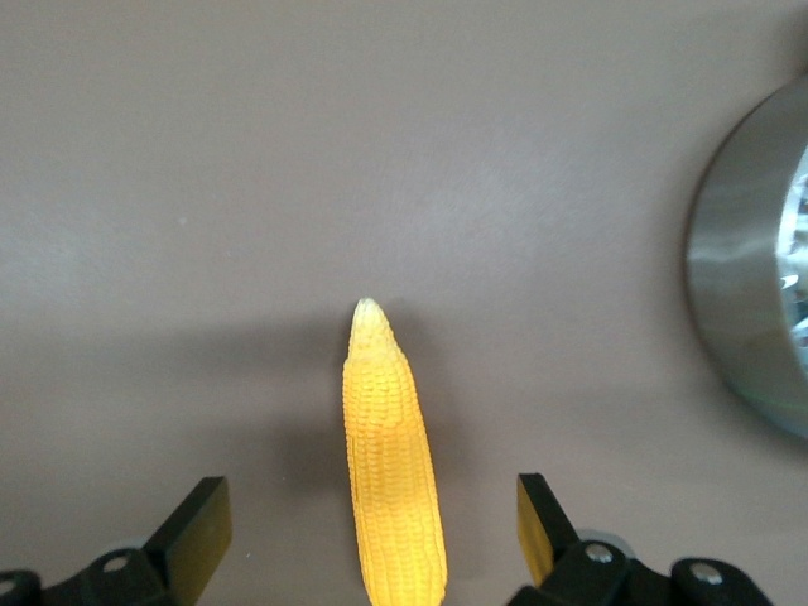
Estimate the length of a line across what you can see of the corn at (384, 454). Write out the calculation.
Actual size ≈ 4.6 cm
Opposite edges: (347, 460), (429, 447)
Apparent size = sqrt((429 - 347)^2 + (460 - 447)^2) = 83 px
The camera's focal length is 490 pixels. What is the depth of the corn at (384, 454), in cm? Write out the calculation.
Depth = focal length * actual size / apparent size = 490 * 4.6 / 83 = 27.2 cm
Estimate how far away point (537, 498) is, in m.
0.131
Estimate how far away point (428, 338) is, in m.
0.298
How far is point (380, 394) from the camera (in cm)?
25.6
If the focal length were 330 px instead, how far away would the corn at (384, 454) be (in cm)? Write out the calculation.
Depth = focal length * actual size / apparent size = 330 * 4.6 / 83 = 18.3 cm
